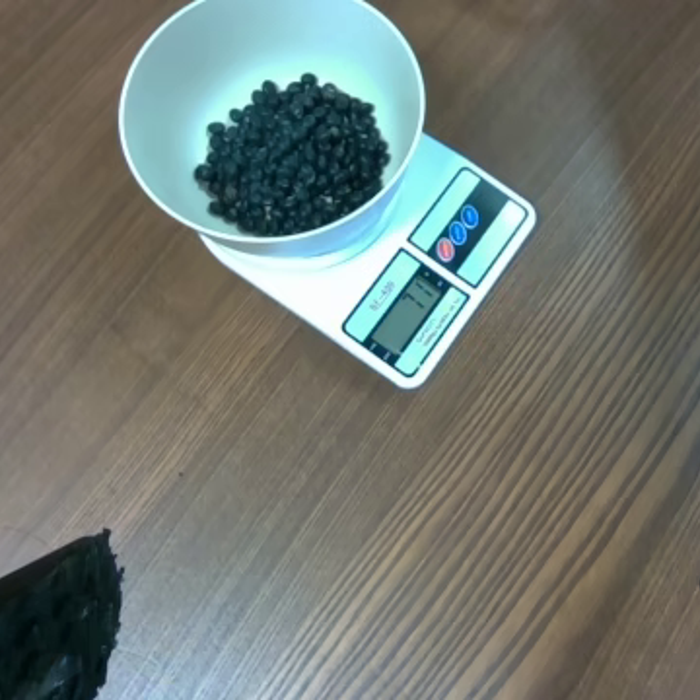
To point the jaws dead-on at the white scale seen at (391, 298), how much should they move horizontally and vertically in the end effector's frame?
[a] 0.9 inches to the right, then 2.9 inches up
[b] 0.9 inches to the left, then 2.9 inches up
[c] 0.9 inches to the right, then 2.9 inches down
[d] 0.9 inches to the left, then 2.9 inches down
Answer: [d]
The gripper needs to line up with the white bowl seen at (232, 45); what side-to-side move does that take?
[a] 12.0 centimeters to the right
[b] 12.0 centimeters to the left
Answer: [b]
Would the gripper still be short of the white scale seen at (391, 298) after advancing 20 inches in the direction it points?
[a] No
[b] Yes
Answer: [a]
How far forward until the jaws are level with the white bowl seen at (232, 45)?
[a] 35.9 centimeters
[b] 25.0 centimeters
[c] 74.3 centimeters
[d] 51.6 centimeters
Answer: [a]
